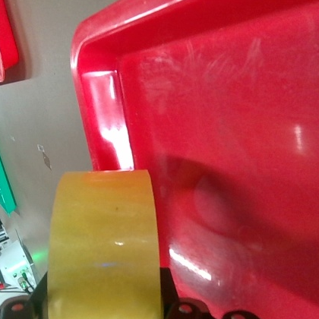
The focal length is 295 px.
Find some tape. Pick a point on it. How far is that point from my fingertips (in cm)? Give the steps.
Where the fingertips would meet: at (111, 282), depth ≈ 16.4 cm
Tape: at (106, 251), depth ≈ 12.4 cm
Forward = object depth - fingertip depth = 12.4 - 16.4 = -4.0 cm
Right of the fingertips ≈ 0.1 cm
Down from the fingertips ≈ -2.8 cm
Total distance = √(forward² + right² + down²) = √((-4.0)² + 0.1² + (-2.8)²) = 4.9 cm
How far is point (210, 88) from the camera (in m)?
0.160
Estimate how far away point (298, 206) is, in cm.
14.1
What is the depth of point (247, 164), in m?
0.157
